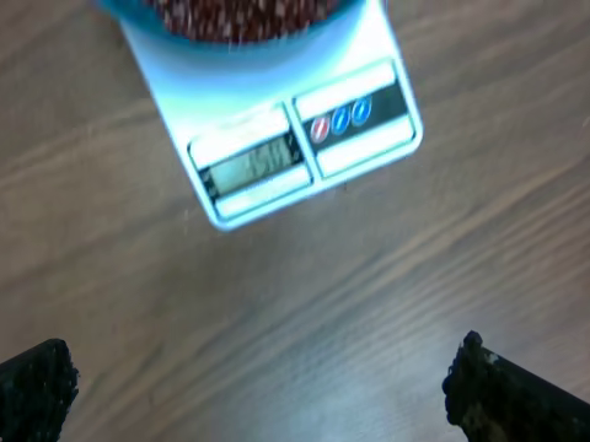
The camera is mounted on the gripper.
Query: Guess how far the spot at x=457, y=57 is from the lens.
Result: 28.0 cm.
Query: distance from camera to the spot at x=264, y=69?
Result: 24.8 cm.
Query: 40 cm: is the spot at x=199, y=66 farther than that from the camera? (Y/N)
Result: N.
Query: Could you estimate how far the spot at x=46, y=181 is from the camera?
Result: 26.9 cm.
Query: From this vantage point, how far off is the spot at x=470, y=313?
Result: 30.4 cm.
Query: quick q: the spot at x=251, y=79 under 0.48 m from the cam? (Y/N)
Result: Y.
